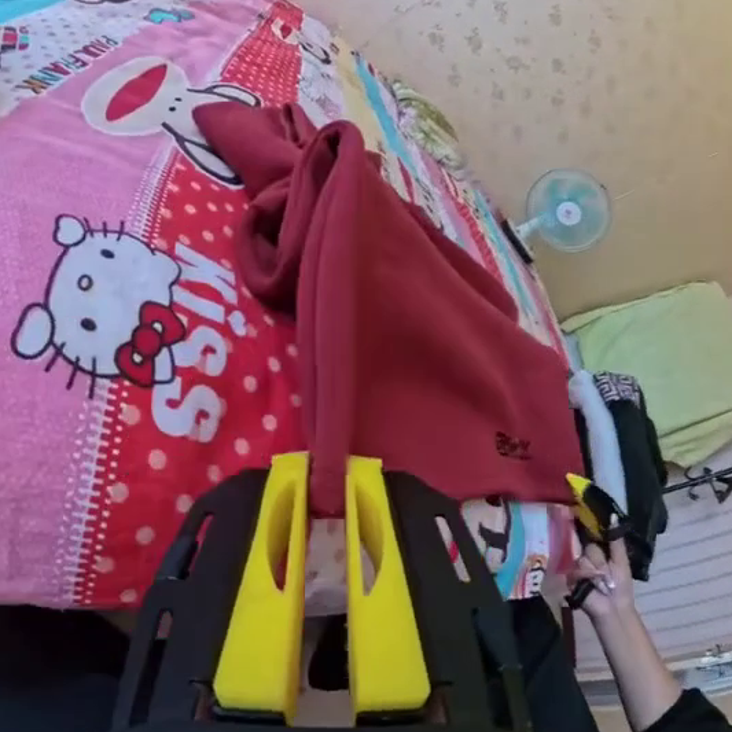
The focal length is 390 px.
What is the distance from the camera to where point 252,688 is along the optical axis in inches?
1.90

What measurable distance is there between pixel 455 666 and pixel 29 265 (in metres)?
0.19

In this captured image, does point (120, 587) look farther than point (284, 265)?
No

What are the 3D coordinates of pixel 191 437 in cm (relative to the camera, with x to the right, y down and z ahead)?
(-7.1, 2.7, 14.5)

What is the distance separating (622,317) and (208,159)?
2578 millimetres

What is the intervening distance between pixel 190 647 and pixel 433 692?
0.154ft

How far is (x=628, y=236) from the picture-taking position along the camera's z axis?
1846mm

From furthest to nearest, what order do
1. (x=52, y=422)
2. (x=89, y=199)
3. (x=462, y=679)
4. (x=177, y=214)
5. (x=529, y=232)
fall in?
(x=529, y=232)
(x=177, y=214)
(x=89, y=199)
(x=52, y=422)
(x=462, y=679)

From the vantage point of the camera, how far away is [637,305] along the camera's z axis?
2149 millimetres

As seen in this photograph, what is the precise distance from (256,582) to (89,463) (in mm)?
88

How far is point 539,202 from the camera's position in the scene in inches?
59.37

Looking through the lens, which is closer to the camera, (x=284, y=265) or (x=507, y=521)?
(x=284, y=265)

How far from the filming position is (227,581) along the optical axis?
69 millimetres

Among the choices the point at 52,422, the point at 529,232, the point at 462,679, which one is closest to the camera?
the point at 462,679

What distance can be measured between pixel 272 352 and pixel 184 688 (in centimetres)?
16.2

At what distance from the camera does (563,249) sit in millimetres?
1538

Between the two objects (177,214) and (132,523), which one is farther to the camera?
(177,214)

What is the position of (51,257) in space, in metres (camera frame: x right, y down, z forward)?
(-0.124, -0.053, 0.125)

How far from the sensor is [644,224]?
69.54 inches

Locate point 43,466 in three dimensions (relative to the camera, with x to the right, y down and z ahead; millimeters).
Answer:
(-110, 28, 100)

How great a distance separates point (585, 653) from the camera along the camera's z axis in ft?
6.10

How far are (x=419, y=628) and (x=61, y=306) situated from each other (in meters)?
0.16

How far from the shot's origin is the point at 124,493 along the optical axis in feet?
0.39
